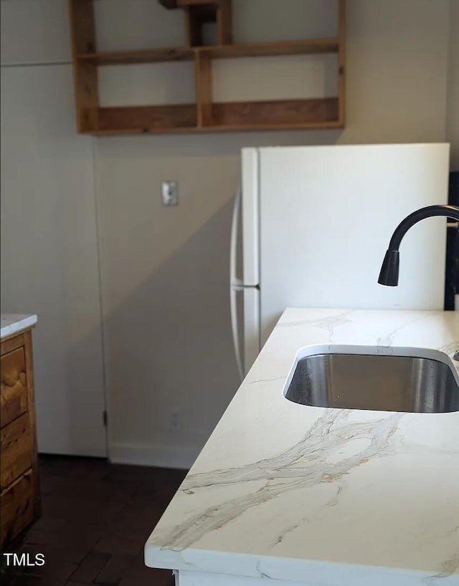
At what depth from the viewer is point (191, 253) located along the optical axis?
10.1ft

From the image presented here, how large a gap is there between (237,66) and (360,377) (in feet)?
5.66

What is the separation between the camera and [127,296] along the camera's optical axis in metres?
3.17

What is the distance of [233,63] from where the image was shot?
293 centimetres

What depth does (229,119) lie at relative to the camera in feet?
9.71

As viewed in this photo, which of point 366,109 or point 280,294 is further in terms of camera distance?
point 366,109

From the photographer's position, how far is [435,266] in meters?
2.27

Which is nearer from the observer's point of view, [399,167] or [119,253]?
[399,167]

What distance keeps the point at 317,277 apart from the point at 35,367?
170cm

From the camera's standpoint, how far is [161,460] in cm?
324

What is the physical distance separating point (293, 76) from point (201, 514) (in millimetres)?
2400

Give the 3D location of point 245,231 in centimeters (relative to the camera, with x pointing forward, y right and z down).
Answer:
(233, 6, -22)

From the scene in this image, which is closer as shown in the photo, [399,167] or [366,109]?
[399,167]

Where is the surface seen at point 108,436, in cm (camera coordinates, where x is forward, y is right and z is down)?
(329, -61, 73)

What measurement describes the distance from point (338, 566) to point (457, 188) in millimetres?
1864

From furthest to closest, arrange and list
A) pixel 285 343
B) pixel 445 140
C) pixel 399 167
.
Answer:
pixel 445 140 > pixel 399 167 > pixel 285 343

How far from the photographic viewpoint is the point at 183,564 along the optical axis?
0.79 m

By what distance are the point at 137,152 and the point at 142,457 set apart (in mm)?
1500

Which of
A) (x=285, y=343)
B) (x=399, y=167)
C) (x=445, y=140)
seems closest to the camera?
(x=285, y=343)

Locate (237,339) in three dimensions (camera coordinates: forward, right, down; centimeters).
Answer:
(251, 3, 18)

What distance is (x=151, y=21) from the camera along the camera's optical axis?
116 inches

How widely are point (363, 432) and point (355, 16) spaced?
2.21m

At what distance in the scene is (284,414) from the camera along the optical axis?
1.24m
